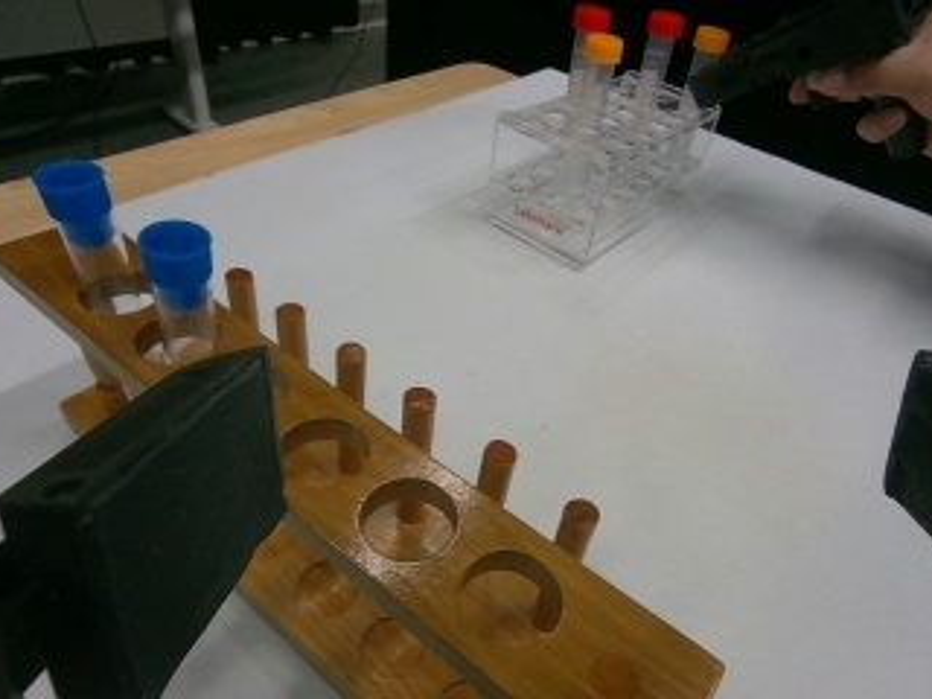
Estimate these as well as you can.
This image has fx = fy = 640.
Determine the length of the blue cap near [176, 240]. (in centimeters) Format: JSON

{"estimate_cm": 2.1}

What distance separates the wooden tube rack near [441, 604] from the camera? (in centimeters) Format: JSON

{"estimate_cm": 13.4}

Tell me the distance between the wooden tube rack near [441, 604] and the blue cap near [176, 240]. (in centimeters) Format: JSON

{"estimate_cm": 11.1}

